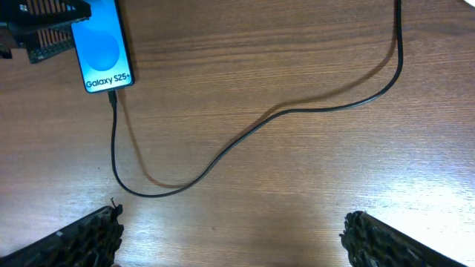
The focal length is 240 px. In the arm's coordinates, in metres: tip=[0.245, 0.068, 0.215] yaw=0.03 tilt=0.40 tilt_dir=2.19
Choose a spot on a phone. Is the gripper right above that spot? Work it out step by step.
Phone: pixel (98, 33)
Going straight down, the gripper lands at: (276, 143)
Gap right in the picture ≈ -0.258 m
Gap up in the picture ≈ 0.153 m
Picture right, in the arm's axes = (cos(yaw), sin(yaw)) = (cos(0.03), sin(0.03)) = (1.000, 0.030)
Picture up, in the arm's axes = (-sin(yaw), cos(yaw)) = (-0.030, 1.000)
Move = gap right × picture right + gap up × picture up = -0.258 × (1.000, 0.030) + 0.153 × (-0.030, 1.000) = (-0.263, 0.145) m
Goal = tip + move = (0.245, 0.068) + (-0.263, 0.145) = (-0.018, 0.213) m
Length of the move = √((-0.263)² + 0.145²) = 0.300 m
Lined up (within 0.02 m)? 0.300 ≥ 0.02, so no
